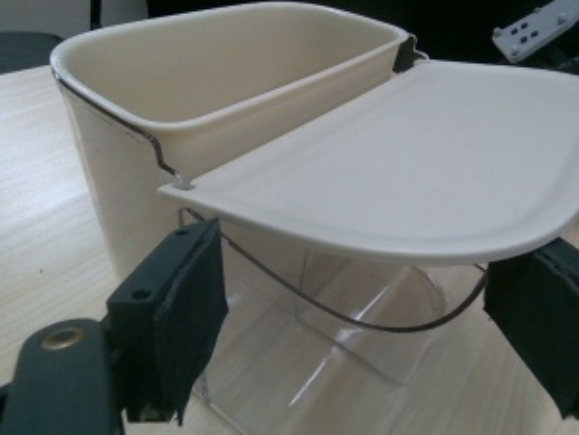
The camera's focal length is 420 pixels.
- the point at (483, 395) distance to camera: 0.209 m
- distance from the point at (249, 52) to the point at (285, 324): 0.146 m
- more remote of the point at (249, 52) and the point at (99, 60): The point at (249, 52)
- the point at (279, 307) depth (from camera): 0.241 m
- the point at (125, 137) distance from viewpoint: 0.114 m
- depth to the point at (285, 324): 0.232 m
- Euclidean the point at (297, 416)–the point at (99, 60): 0.171 m
